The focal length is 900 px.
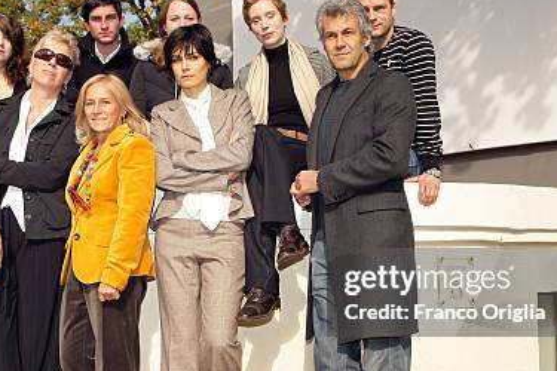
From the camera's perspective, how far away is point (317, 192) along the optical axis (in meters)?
3.84

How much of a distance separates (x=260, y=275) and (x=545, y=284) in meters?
2.77

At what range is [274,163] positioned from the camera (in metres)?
4.18

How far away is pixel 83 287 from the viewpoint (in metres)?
4.19

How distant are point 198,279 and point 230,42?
1183cm

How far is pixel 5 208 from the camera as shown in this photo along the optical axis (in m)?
4.42

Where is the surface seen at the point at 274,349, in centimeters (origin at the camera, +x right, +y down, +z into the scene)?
(-2, 90, 492)

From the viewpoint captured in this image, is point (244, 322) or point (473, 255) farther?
point (473, 255)

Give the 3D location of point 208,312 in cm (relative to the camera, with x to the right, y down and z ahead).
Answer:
(-32, 58, 411)

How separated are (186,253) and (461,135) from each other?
8.14 metres

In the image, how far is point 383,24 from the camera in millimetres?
4627

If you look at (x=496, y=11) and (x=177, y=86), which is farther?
(x=496, y=11)

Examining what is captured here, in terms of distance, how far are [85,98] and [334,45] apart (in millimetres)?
1253

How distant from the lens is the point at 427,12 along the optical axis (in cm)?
1205

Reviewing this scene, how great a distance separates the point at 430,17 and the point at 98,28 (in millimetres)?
7656

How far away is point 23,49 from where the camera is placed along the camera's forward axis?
504cm

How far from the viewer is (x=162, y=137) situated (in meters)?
4.27

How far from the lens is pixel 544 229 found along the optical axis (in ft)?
19.7

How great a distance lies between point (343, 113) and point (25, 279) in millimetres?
1809

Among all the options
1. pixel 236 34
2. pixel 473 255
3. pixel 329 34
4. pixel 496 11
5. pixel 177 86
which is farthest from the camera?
pixel 236 34

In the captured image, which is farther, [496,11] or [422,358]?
[496,11]

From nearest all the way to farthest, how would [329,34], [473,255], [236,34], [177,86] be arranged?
[329,34] < [177,86] < [473,255] < [236,34]

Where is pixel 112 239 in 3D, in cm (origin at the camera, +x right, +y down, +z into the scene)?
(-75, 24, 402)
